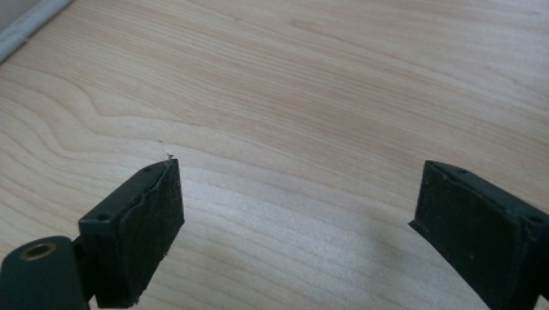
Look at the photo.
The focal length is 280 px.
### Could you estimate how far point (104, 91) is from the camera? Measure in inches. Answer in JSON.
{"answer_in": 6}

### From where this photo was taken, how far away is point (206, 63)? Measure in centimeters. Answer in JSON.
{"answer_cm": 17}

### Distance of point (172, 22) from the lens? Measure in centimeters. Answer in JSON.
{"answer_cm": 19}

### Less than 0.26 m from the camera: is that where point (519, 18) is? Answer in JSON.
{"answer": true}

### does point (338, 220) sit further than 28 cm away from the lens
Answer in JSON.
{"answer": false}

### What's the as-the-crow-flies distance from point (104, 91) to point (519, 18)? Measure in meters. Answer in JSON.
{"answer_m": 0.25}

